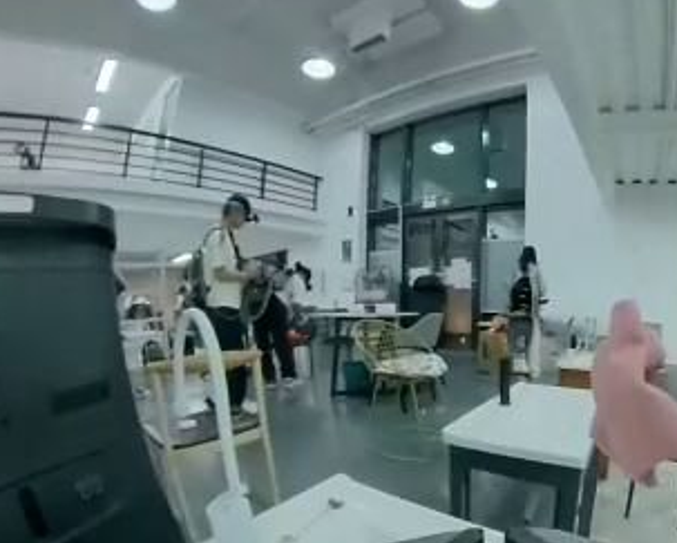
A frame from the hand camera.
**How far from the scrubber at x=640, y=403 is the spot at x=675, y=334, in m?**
5.3 m

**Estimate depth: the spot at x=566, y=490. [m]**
0.6 m

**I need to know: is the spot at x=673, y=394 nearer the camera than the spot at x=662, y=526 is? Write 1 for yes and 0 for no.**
1

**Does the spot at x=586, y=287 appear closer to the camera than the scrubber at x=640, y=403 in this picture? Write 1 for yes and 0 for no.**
0

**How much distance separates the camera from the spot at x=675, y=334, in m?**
3.0 m

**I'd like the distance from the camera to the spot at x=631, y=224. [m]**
3.7 m

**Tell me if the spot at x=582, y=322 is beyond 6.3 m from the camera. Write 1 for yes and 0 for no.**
0

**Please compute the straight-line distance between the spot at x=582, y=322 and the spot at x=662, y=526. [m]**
3.7 m

